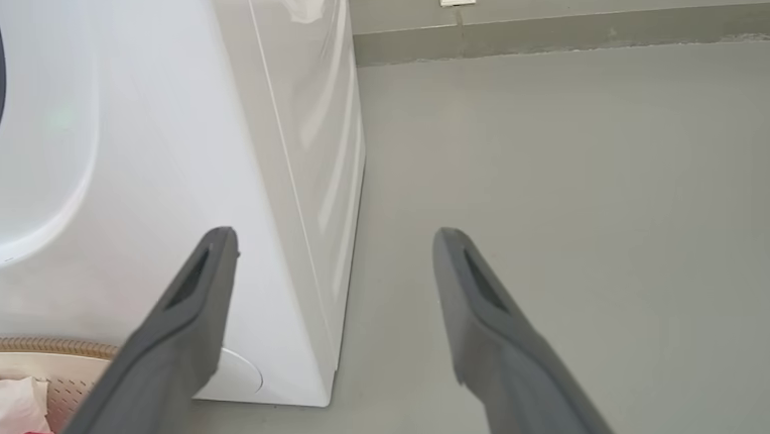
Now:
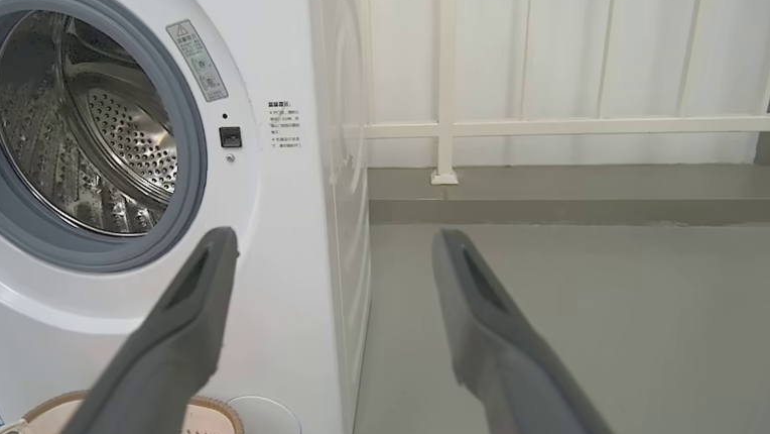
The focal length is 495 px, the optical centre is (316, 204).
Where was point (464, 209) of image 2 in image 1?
[485, 36]
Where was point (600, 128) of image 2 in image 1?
out of view
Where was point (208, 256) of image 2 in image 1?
on the gripper
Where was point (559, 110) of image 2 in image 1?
out of view
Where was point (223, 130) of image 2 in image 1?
out of view
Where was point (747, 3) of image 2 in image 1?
out of view
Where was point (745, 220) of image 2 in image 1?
out of view
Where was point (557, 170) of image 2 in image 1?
out of view
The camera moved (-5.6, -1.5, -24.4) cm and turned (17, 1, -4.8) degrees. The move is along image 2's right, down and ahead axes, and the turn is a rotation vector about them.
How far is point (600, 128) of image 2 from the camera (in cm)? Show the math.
Match in image 1: out of view, so can't triangulate
Estimated depth ≈ 129.1 cm
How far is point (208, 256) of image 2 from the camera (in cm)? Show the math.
Match in image 1: it moves with the camera, so can't triangulate
Estimated depth ≈ 9.6 cm
